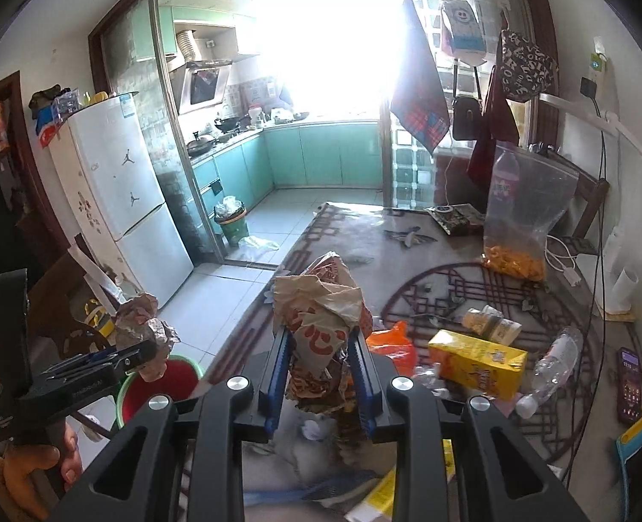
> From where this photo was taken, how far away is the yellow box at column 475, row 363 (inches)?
9.9 inches
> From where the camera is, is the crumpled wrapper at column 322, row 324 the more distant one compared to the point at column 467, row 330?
No
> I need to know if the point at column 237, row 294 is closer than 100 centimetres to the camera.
No
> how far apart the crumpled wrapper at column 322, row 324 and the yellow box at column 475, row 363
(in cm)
24.4 centimetres
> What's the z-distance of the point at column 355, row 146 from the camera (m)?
2.446 metres
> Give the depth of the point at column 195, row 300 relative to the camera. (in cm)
163.5 centimetres
